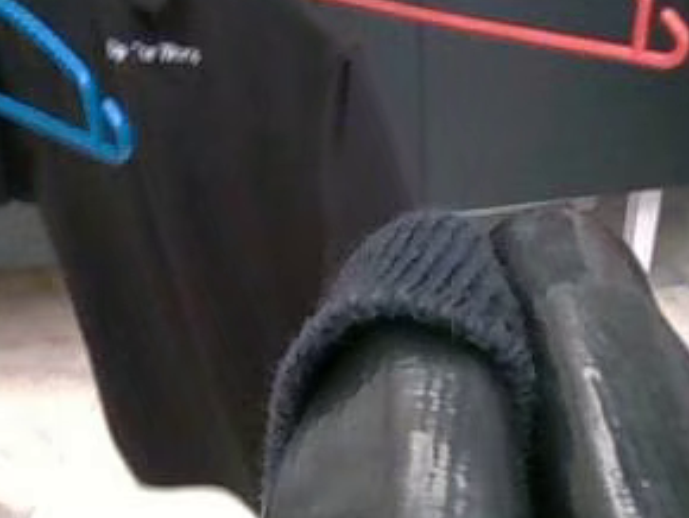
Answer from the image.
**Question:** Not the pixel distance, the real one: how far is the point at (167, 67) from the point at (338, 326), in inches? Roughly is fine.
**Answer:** ~24 inches

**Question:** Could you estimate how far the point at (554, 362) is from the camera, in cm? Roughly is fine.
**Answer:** ~7 centimetres

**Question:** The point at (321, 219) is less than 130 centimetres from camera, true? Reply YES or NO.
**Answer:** YES

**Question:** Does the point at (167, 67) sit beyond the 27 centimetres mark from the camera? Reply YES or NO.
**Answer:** YES

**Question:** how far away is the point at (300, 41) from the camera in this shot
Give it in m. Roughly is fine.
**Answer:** ~0.56 metres

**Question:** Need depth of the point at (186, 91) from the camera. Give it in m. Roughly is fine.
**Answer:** ~0.65 metres

